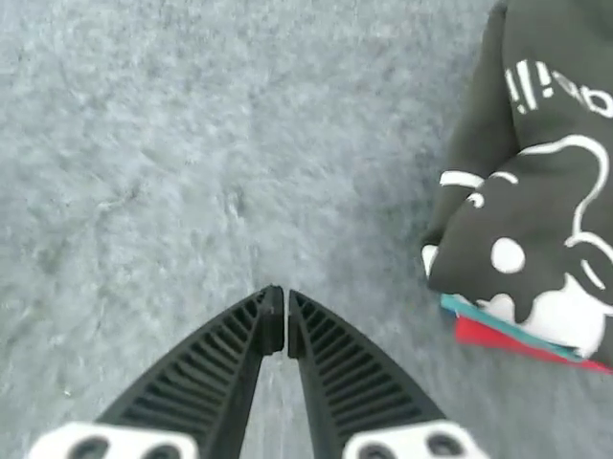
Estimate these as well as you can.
Looking at this photo, what's the depth of pixel (249, 79)? (in cm) Reply in plain English. Depth: 23.8 cm.
Is the separation between pixel (327, 406) and the camera under 5 cm? No
Please tell me the depth of pixel (265, 335) as seen from the camera. (in cm) Reply in plain English. Depth: 12.1 cm.
Depth-wise, pixel (200, 89) or pixel (536, 401): which comes first? Reply in plain English. That would be pixel (536, 401).
How far into the scene is pixel (159, 154), counting from the camera? (in cm) Reply in plain English. It's about 23.3 cm away.
How far is pixel (159, 154) to pixel (200, 89)? (in cm) Reply in plain English. I'd say 4.3 cm.
